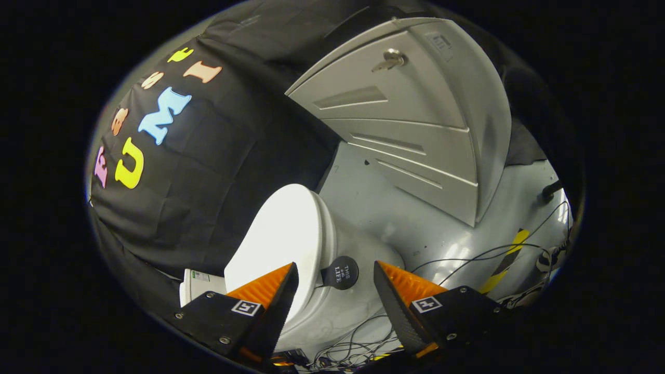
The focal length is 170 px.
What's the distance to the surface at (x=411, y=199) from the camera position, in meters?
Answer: 0.567
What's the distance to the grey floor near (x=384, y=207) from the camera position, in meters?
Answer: 0.626
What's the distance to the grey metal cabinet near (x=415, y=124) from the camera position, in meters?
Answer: 0.159
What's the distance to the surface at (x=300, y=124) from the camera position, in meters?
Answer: 1.000
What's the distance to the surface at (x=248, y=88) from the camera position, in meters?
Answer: 0.733
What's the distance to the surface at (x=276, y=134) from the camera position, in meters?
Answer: 0.922
